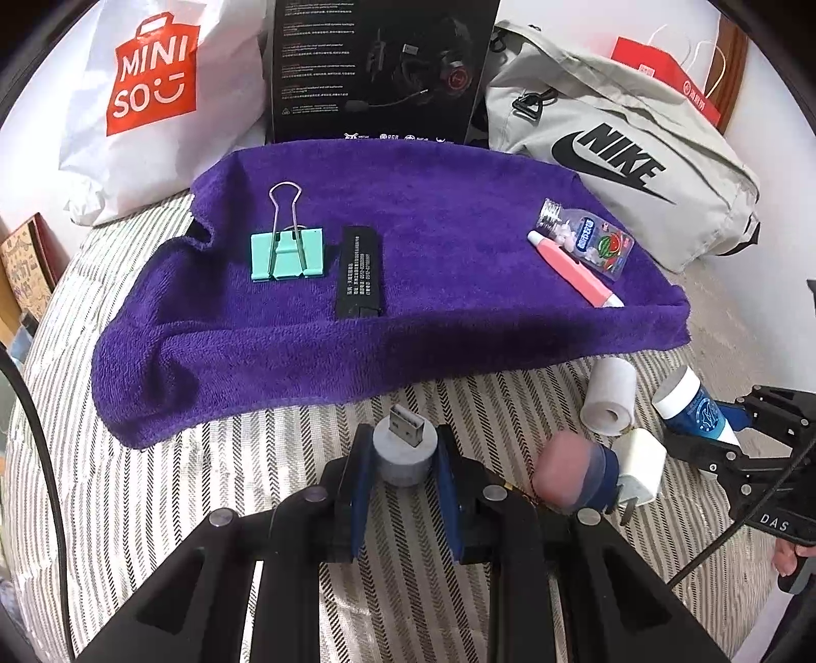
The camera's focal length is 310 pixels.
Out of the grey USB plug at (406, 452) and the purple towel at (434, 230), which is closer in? The grey USB plug.
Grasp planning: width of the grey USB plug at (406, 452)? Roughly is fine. 0.02 metres.
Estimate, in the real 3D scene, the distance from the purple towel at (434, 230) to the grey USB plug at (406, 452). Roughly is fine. 0.16 metres.
